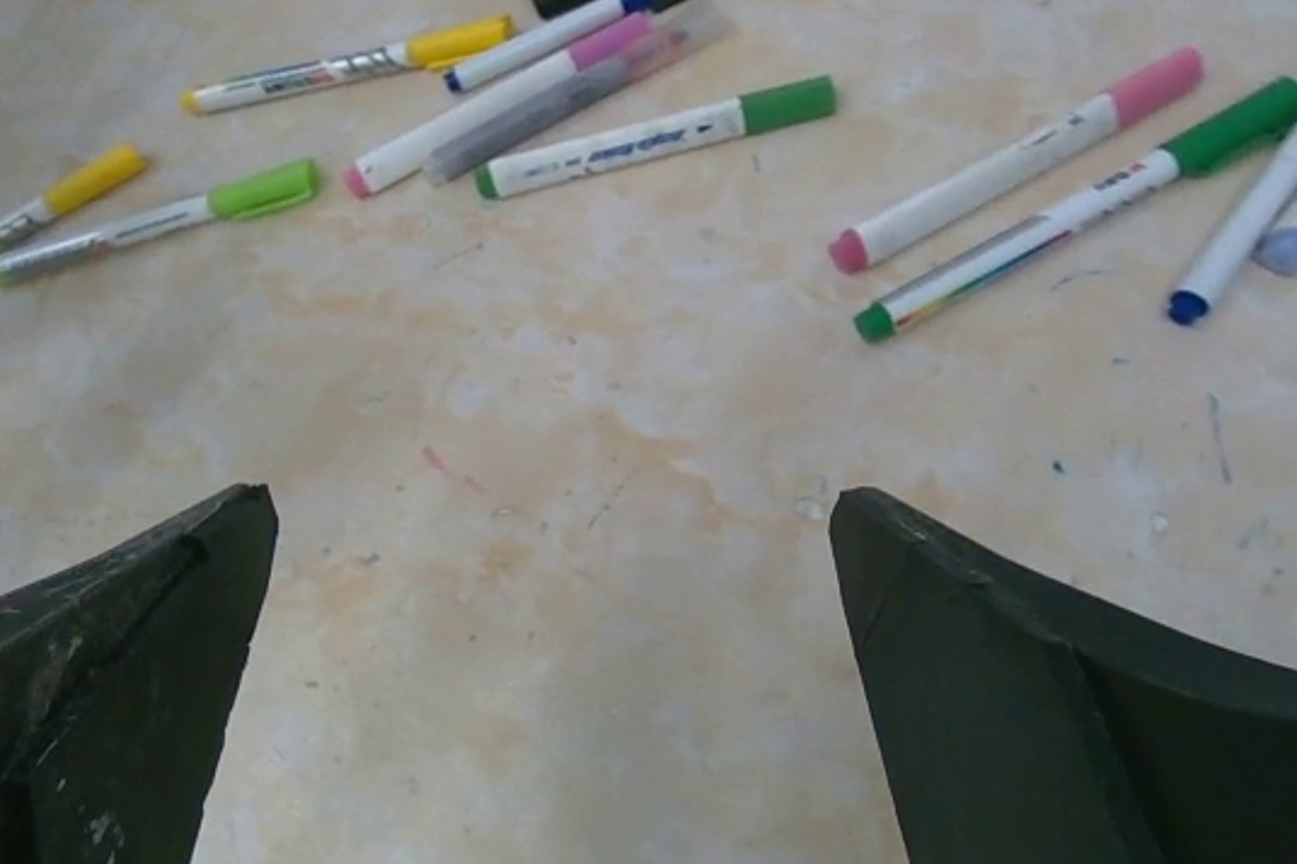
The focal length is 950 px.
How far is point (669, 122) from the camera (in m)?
0.313
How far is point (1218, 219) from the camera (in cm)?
26.3
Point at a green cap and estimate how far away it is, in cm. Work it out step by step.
Pixel: (790, 107)
Endpoints: (744, 116), (836, 94)
Size in the image = √((836 - 744)² + (116 - 94)²) = 95 px
True size ≈ 3.0 cm
Distance from the camera = focal length · true size / size in the image = 950 · 3.0 / 95 = 30.0 cm
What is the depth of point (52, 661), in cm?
8.7
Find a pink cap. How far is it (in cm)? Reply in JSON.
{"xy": [1153, 83], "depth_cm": 27.9}
